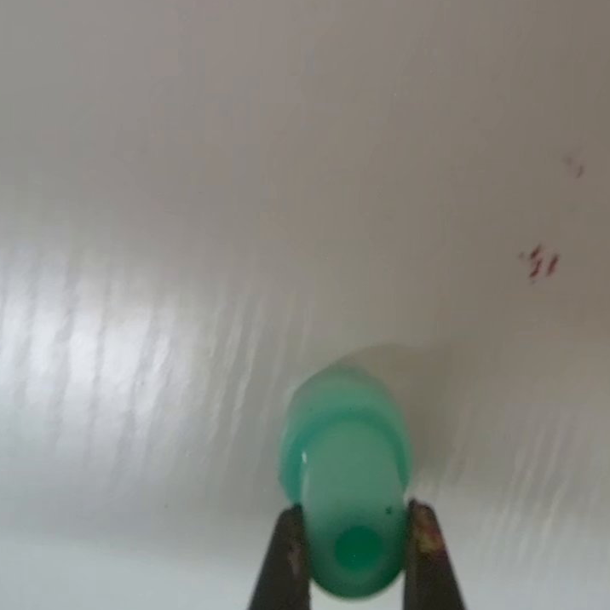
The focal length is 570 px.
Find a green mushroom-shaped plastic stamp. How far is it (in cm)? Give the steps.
Pixel: (344, 451)
Edge pixels: (345, 365), (345, 597)
Apparent size = 597 − 365 = 232 px
Actual size ≈ 4.5 cm
Distance = focal length × actual size / apparent size = 570 × 4.5 / 232 = 11.1 cm
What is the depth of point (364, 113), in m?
0.122
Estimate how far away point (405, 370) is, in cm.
12.9
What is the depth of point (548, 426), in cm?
13.4
